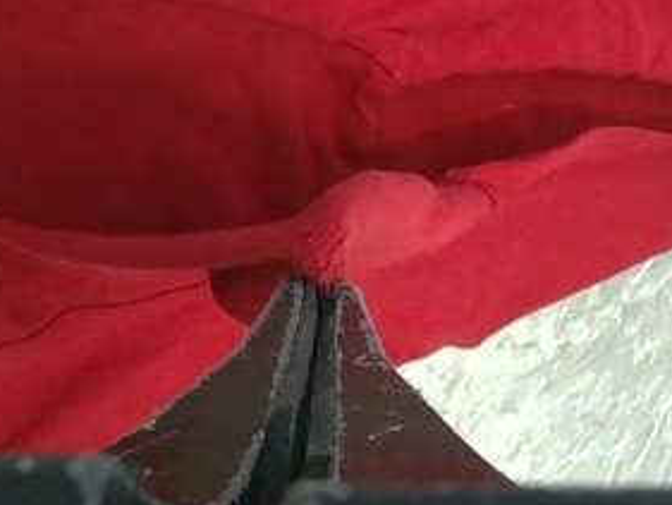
Question: Is the surface at (376, 412) nearer to the camera than the surface at (625, 455), or the other way round?
Answer: The surface at (376, 412) is in front.

Question: Say how far the surface at (376, 412) is from the surface at (477, 44). In cm, please.
Answer: Straight line: 32.7 cm.

Question: What's the range from the camera to the surface at (477, 44)? In cm, please.
Answer: The surface at (477, 44) sits about 39.7 cm away.

Question: Now determine: the surface at (429, 374) or the surface at (379, 89), which is farther from the camera?
Answer: The surface at (429, 374) sits farther back.

Question: distance from camera to the surface at (292, 207)? In cm, please.
Answer: I'd say 34.7 cm.

Question: How far does the surface at (429, 374) sit from the surface at (625, 455)? In cm, please.
Answer: ~27.7 cm

Question: So how far away from us is the surface at (159, 252) in this picture? In cm, please.
Answer: I'd say 24.4 cm.

